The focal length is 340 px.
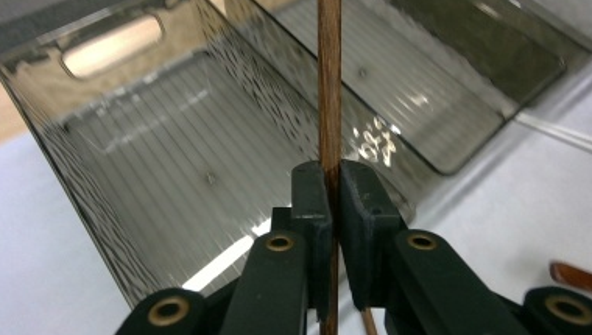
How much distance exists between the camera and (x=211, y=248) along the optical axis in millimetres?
257

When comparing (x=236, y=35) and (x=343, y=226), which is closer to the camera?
(x=343, y=226)

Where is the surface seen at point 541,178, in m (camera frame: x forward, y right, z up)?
(0.296, 0.219, -0.010)

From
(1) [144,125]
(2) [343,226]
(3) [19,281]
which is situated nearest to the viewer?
(2) [343,226]

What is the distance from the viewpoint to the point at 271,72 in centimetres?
24.6

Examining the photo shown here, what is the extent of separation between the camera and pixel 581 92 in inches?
13.38

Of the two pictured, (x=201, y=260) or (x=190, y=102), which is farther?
(x=190, y=102)

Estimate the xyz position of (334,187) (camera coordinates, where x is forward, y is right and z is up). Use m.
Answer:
(0.101, 0.011, -0.006)

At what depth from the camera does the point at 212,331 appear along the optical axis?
0.203 feet

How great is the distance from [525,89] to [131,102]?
353 millimetres

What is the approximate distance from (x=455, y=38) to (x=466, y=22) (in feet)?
0.07

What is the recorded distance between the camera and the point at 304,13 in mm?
374

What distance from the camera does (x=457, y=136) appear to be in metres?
0.31

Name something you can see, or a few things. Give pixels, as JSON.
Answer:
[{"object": "chopstick", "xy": [329, 72]}]

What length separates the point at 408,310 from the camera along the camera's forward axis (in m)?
0.07

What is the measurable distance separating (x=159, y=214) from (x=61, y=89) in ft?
0.44

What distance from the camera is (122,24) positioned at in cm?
27.6

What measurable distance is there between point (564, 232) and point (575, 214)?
0.02m
